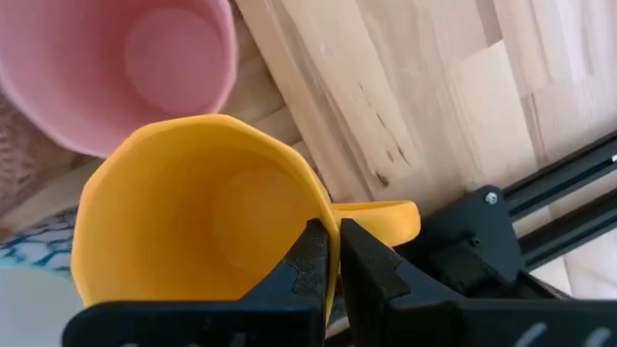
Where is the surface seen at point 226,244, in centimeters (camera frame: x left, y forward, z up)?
(4.0, 15.8, -3.5)

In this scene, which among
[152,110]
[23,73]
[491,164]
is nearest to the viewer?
[23,73]

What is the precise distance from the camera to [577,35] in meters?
0.251

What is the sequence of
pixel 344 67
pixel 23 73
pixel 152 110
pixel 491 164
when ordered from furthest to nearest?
1. pixel 491 164
2. pixel 344 67
3. pixel 152 110
4. pixel 23 73

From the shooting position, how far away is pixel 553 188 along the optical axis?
0.872 feet

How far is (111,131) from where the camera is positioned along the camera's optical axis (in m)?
0.155

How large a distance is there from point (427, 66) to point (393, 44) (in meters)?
0.031

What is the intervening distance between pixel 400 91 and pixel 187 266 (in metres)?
0.190

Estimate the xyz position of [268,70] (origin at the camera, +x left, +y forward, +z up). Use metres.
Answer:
(0.028, 0.225, 0.072)

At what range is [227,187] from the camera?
15.4cm

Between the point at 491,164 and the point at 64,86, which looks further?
the point at 491,164

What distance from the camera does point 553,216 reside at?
28.4 cm

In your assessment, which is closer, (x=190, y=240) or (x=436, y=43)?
(x=190, y=240)

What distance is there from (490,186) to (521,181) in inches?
1.90

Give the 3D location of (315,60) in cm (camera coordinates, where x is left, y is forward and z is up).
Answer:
(-0.5, 23.0, 8.0)

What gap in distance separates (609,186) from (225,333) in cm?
36.8

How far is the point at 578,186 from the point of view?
10.53 inches

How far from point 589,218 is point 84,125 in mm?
375

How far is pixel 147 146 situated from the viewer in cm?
10.0

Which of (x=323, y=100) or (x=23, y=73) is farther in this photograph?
(x=323, y=100)

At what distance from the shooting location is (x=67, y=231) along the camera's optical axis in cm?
16.0

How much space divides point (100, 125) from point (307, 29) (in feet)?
0.471

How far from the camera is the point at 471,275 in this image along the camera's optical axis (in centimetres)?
21.0
